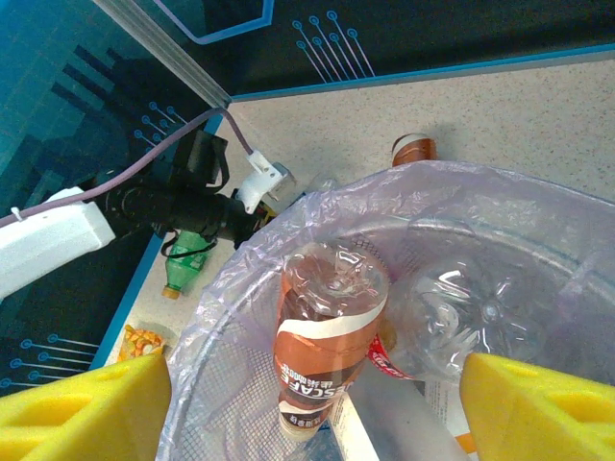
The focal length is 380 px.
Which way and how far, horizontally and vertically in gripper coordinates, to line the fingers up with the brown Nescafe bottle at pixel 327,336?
The gripper should go 0.3 inches to the right and 2.1 inches down.
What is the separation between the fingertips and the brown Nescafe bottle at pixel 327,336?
Close to 3.6 inches.
